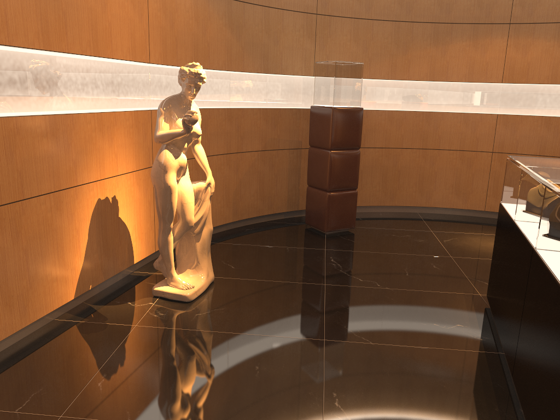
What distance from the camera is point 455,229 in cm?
624

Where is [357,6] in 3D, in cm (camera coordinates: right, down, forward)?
(99, -261, 621)

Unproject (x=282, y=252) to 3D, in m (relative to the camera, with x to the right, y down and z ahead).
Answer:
(0.03, 0.45, 5.10)

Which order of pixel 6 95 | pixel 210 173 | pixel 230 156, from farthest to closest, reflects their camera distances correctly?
1. pixel 230 156
2. pixel 210 173
3. pixel 6 95

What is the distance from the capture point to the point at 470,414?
2.59 metres

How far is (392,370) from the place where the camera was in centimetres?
298

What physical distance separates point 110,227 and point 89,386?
4.99 feet

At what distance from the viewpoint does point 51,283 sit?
335 centimetres

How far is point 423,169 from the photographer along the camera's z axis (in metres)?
6.87

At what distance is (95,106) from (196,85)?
780 millimetres

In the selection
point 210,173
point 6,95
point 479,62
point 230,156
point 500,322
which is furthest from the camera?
point 479,62

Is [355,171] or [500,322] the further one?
[355,171]

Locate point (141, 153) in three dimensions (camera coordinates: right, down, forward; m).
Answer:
(-1.22, -0.50, 4.29)

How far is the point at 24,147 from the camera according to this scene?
9.86 feet

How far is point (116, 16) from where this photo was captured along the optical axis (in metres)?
3.76

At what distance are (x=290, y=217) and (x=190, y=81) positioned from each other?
326 centimetres

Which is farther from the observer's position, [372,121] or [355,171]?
[372,121]

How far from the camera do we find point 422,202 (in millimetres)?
6977

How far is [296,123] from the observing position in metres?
6.22

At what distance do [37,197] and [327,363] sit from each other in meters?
2.15

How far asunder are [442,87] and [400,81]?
0.58m

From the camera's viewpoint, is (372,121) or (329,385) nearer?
(329,385)

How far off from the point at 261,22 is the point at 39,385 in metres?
4.41
